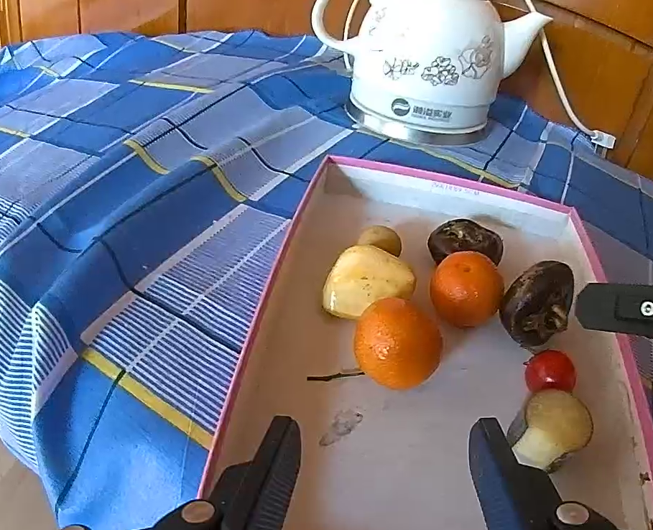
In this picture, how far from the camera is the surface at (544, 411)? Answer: Roughly 16.3 cm from the viewpoint.
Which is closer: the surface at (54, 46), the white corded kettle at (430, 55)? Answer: the white corded kettle at (430, 55)
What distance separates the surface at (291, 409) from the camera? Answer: Maybe 18.7 cm.
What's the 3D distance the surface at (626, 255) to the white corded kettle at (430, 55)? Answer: Around 24.1 cm.
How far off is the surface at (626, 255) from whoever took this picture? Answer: Depth: 30.7 cm.
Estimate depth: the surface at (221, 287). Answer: Its depth is about 24.3 cm.
